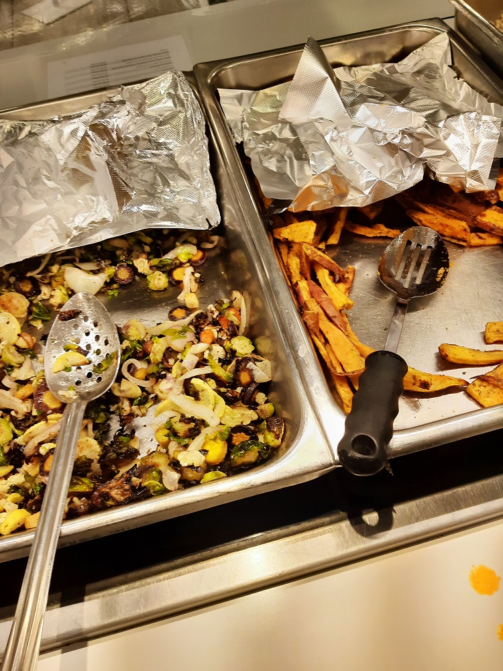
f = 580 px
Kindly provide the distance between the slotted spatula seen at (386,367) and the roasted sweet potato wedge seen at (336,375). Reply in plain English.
It's about 88 mm.
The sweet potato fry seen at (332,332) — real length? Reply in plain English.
I'd say 110 mm.
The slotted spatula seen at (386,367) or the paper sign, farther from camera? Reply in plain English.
Looks like the paper sign.
